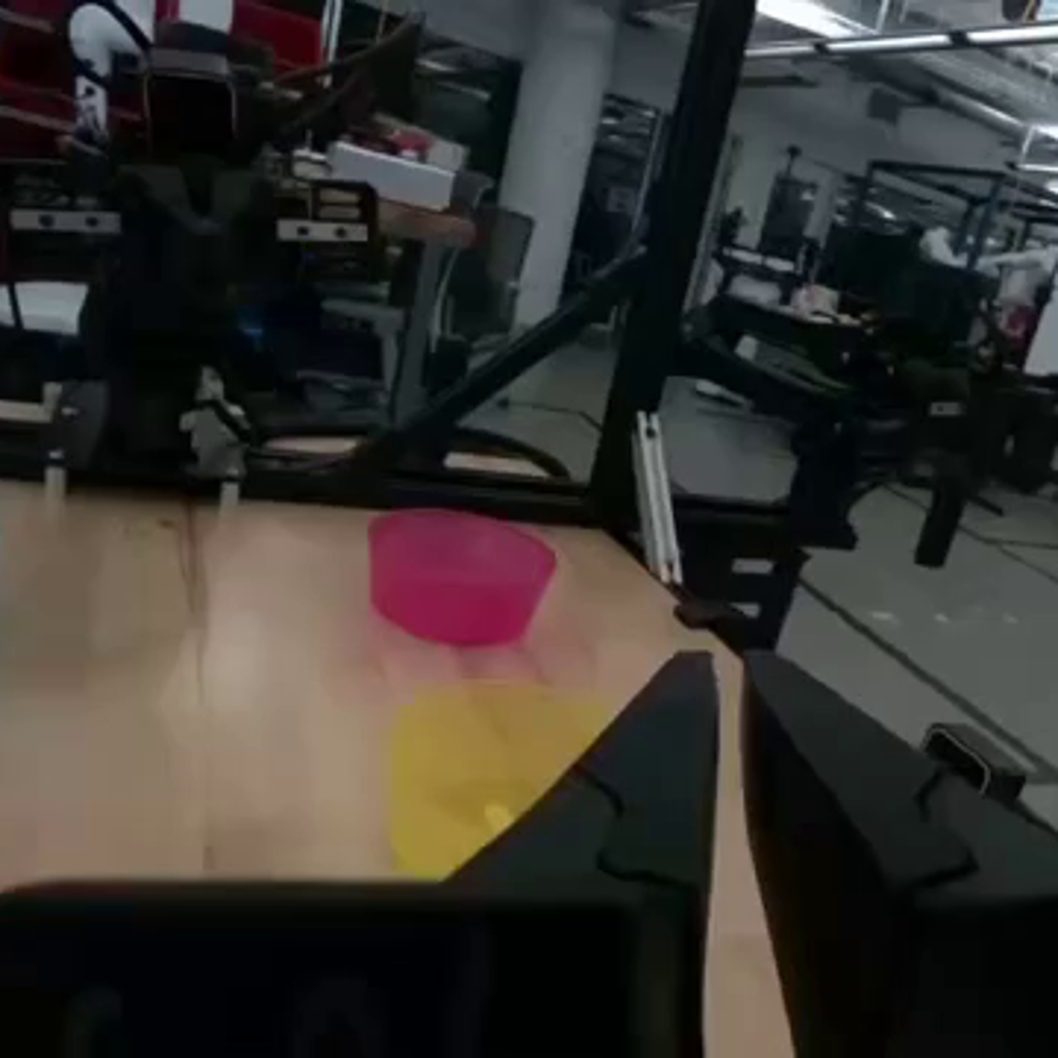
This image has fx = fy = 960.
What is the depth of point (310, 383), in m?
2.82
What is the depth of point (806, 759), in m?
0.08
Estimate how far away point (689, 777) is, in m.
0.07
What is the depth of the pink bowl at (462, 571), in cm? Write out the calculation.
Actual size: about 10.8 cm
Edges: (371, 578), (551, 578)
Apparent size = 551 - 371 = 180 px
Depth = focal length * actual size / apparent size = 960 * 10.8 / 180 = 57.6 cm
